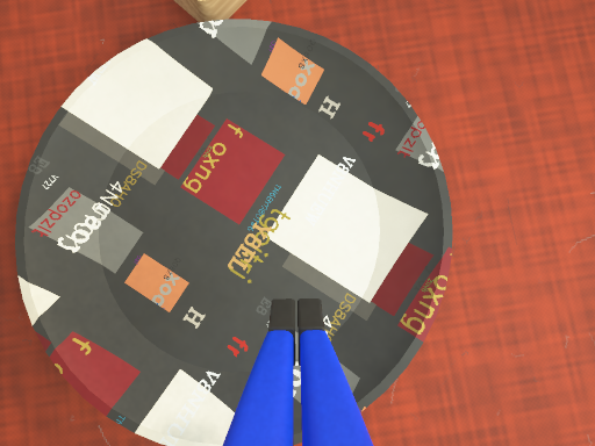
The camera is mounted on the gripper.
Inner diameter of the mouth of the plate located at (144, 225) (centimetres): 19.6
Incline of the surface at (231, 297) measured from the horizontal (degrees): 0
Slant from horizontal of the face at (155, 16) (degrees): 0
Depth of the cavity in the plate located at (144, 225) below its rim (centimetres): 1.5
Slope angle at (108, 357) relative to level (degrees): 29
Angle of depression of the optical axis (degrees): 84
